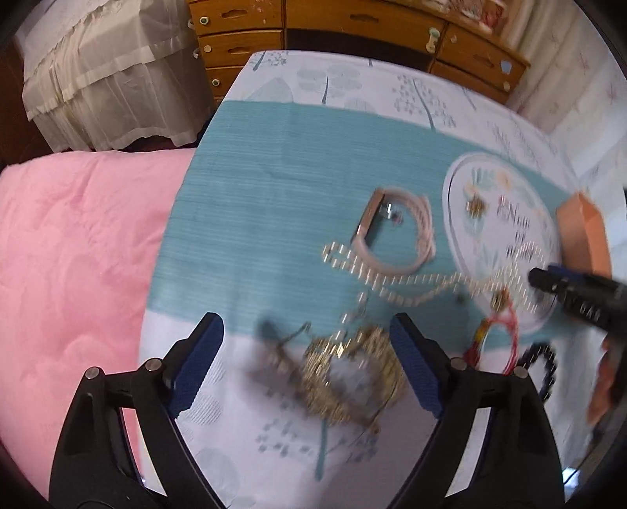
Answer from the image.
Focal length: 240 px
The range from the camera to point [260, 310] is 16.0 centimeters.
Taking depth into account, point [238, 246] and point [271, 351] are 8.0 centimeters apart.
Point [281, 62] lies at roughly 27.1 centimeters from the camera.
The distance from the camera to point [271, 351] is 15.0 centimeters.
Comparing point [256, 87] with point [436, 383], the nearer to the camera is point [436, 383].
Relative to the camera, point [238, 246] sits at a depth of 17.5 centimeters.
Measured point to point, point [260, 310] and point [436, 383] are 12.4 centimeters apart.
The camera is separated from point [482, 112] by 26.0 centimeters.
